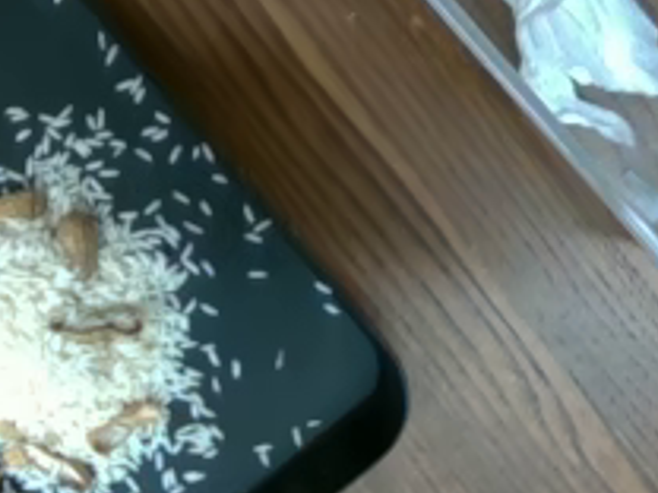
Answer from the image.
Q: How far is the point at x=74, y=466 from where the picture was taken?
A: 35.1 cm.
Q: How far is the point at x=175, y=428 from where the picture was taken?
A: 35.1 cm.
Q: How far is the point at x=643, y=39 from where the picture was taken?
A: 31.8 cm.
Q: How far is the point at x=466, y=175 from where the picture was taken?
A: 33.8 cm.
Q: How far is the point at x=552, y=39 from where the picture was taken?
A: 29.2 cm.
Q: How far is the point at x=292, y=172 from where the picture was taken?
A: 34.3 cm.
